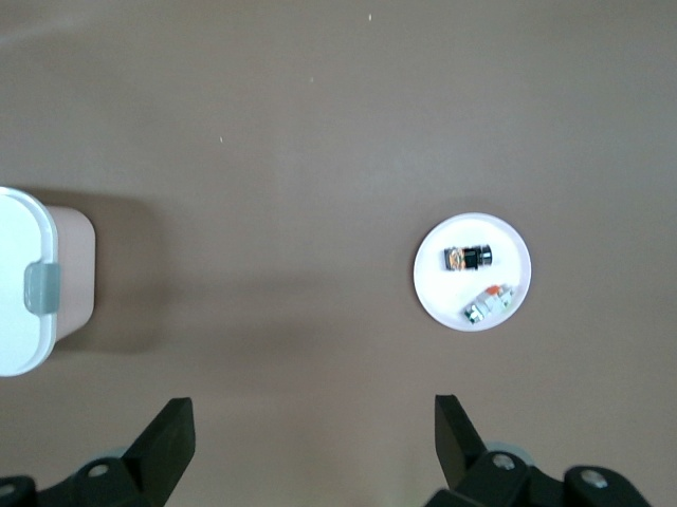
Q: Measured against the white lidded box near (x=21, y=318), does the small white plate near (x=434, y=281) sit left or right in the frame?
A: right
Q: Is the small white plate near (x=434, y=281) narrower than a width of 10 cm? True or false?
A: false
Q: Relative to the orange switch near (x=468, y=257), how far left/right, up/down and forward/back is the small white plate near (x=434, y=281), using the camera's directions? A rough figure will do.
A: 5 cm to the left, then 4 cm down, then 2 cm forward
